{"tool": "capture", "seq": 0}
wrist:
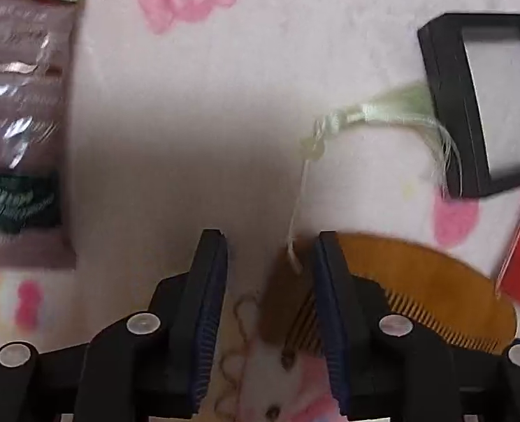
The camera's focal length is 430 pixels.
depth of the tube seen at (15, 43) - 95 mm
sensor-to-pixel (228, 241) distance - 127 mm
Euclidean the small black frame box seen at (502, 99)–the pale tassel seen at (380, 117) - 62 mm
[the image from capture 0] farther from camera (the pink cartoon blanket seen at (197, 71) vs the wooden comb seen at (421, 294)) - The wooden comb
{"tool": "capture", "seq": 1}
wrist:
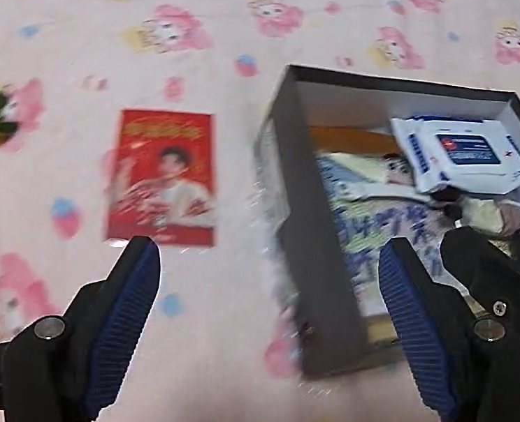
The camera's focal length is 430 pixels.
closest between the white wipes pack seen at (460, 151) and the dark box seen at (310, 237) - The dark box
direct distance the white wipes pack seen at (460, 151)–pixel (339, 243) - 213 mm
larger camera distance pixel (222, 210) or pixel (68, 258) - Pixel (222, 210)
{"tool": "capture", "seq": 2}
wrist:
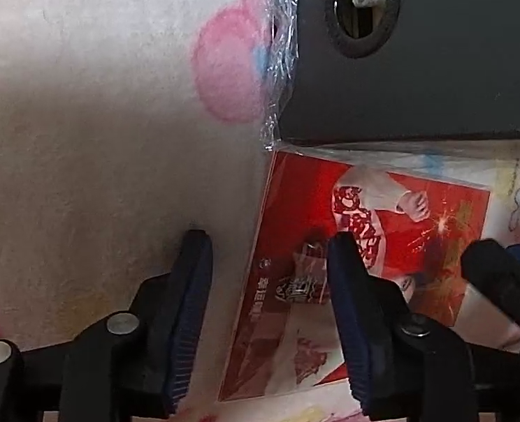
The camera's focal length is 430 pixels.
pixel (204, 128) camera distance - 98 mm
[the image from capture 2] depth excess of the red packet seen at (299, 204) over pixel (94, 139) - 34 mm
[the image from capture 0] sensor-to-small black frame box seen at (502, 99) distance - 152 mm
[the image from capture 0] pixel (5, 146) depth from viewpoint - 100 mm
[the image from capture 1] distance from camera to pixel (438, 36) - 569 mm
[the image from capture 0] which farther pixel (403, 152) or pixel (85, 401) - Pixel (403, 152)
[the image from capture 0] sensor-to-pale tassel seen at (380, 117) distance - 138 mm
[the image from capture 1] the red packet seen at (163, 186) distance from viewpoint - 354 mm
